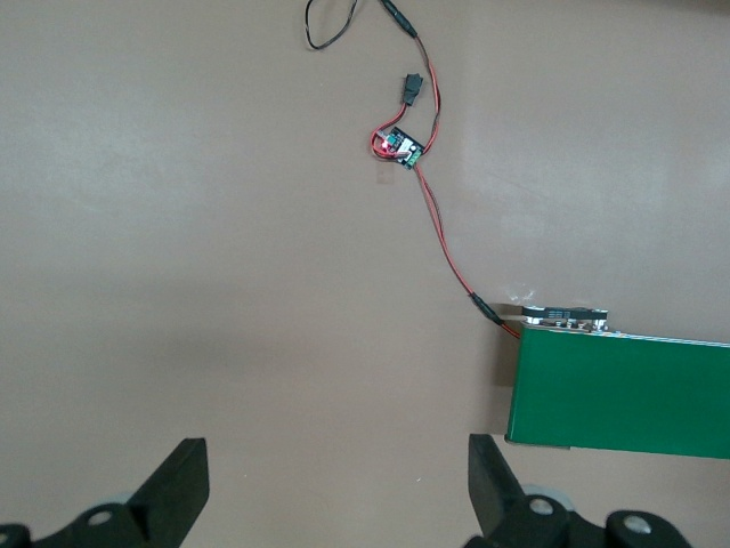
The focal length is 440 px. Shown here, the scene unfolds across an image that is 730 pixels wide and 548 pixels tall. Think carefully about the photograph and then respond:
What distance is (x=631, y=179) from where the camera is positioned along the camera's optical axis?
1.953 ft

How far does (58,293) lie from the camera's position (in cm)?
59.9

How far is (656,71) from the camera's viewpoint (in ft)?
1.901

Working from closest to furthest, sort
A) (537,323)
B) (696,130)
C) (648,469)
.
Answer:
(537,323), (696,130), (648,469)

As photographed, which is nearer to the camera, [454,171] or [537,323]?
[537,323]

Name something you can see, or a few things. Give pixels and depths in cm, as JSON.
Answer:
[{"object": "small circuit board", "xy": [397, 146], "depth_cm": 57.5}]

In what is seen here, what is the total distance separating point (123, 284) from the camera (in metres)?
0.600

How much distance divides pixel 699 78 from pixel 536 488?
60.4 centimetres

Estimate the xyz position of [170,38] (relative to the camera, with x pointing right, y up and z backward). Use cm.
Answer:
(-25.5, 31.0, -56.5)

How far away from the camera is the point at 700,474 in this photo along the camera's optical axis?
2.120ft

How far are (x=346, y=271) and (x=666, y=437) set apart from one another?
0.466 m

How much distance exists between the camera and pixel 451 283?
0.608 m

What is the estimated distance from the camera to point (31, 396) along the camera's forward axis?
2.015 feet

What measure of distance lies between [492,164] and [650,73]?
0.787ft

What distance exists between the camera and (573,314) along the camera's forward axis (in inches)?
22.05

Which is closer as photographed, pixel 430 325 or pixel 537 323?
pixel 537 323

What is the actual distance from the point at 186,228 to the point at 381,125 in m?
0.295

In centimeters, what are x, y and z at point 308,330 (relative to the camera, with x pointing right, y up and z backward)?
(-8.3, -7.1, -61.2)
